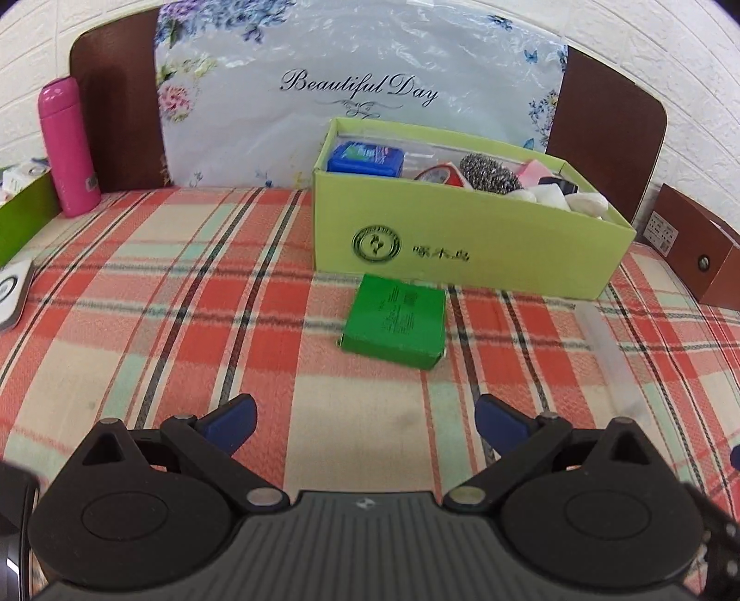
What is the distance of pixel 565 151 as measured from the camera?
36.0 cm

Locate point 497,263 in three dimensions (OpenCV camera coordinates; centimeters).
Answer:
(10.7, -4.0, 26.3)

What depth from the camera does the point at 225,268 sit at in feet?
0.875

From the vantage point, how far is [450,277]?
0.276 metres

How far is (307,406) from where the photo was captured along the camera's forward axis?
0.629ft

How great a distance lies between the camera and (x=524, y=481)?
0.216 ft

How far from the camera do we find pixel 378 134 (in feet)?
1.086

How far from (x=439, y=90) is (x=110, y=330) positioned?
39.4 centimetres

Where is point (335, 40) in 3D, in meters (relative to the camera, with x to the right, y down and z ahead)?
(-0.032, -0.288, 0.280)

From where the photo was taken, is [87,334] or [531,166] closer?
[87,334]

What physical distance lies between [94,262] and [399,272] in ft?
0.960

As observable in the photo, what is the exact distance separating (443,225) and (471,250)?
3.3cm

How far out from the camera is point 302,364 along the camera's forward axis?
0.695ft

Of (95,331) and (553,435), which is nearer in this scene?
(553,435)

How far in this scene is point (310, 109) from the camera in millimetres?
335

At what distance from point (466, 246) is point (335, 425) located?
0.162 meters

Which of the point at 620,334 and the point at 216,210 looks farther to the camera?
the point at 216,210

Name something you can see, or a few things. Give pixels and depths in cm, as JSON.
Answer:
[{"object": "blue pack", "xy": [365, 159], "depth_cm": 24.6}, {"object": "steel scourer", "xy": [490, 173], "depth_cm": 28.3}, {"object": "frosted tube", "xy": [606, 337], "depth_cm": 26.2}]
